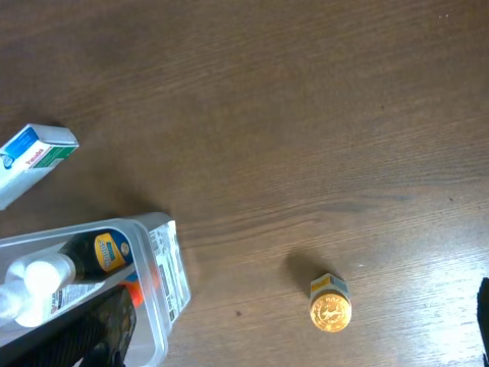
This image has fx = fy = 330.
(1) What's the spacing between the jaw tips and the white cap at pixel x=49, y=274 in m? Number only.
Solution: 0.252
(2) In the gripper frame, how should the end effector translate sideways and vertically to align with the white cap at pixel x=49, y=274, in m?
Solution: left: 0.191, down: 0.101
